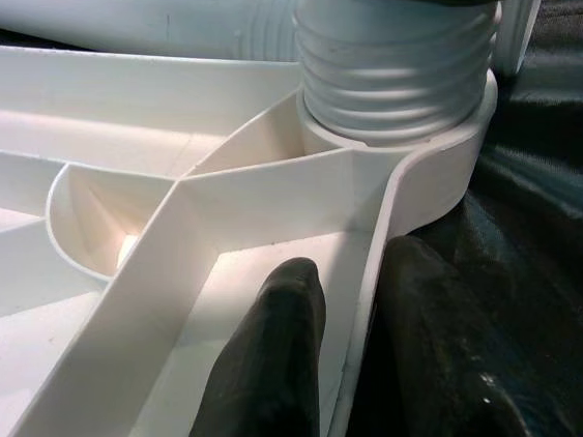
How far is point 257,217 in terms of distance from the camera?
12.9 cm

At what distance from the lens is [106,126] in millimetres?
195

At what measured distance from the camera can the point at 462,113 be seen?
4.00 inches

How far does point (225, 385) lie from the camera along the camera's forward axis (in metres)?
0.061

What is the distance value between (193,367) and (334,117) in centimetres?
7.7

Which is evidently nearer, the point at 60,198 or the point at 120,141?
the point at 60,198

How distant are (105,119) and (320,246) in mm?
126

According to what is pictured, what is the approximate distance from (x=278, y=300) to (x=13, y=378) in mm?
99

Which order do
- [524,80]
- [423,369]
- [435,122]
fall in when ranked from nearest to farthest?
1. [423,369]
2. [435,122]
3. [524,80]

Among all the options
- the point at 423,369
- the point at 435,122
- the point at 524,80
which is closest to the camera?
the point at 423,369

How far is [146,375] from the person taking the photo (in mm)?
111

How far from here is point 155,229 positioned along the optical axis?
11.5 centimetres

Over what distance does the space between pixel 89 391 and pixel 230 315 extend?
1.62 inches

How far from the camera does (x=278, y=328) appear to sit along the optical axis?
2.62 inches

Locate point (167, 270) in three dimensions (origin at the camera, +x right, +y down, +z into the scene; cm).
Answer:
(-3.5, 1.5, 11.9)

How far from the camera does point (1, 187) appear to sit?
16.0cm

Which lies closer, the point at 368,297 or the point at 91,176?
the point at 368,297

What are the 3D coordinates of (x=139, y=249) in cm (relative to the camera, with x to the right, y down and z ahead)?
(-3.9, 0.8, 10.9)

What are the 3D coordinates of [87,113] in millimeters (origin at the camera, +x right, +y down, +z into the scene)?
(-94, -49, 197)

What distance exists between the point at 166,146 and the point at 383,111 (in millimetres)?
109

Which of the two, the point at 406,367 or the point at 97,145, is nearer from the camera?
the point at 406,367

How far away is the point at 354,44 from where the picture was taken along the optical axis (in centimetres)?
8.9

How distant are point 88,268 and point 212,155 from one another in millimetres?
49
